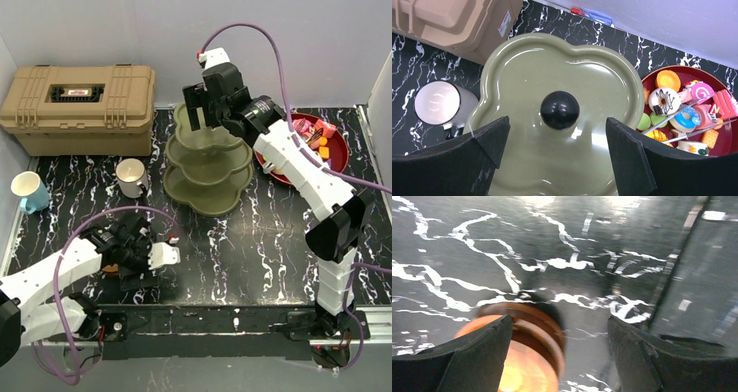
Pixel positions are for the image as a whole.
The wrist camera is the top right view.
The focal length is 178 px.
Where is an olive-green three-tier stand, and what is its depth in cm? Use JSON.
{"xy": [526, 69], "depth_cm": 19.8}
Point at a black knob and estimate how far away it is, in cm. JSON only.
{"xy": [559, 110], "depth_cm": 12.5}
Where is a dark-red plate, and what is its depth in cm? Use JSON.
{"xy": [688, 71], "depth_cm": 46.4}
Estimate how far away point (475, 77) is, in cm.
44.3
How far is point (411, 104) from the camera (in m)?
0.423
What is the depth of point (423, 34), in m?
0.261
